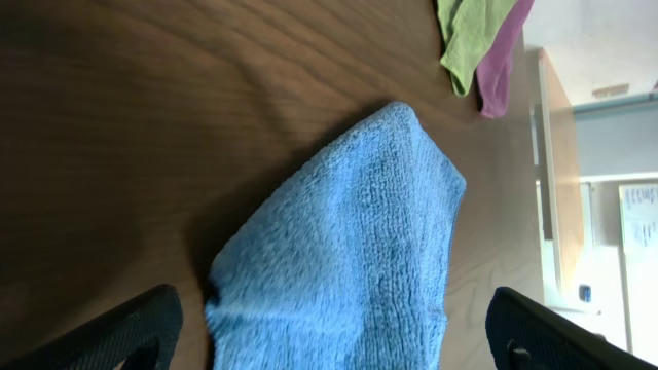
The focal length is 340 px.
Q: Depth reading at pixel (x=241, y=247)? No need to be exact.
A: 5 in, roughly.
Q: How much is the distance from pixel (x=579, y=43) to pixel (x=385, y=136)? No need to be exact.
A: Straight line: 52 in.
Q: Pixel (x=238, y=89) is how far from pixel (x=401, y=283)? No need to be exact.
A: They're about 5 in apart.
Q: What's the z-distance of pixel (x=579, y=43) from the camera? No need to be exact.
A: Estimated at 45 in.
